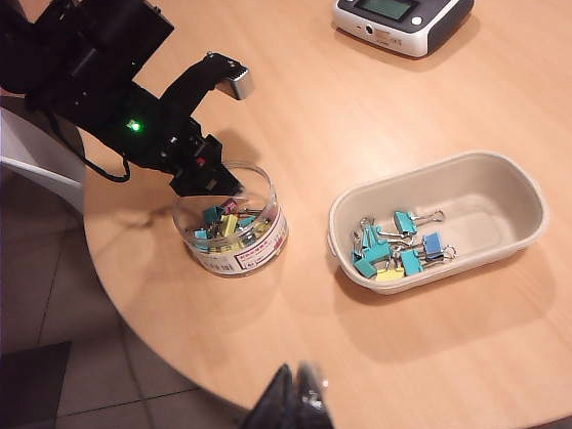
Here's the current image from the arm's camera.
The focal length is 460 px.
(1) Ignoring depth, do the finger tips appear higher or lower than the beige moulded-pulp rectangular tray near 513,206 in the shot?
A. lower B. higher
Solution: A
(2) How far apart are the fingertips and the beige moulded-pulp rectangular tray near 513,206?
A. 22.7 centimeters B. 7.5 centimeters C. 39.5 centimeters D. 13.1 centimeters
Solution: C
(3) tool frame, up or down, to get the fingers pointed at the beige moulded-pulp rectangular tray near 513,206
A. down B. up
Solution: A
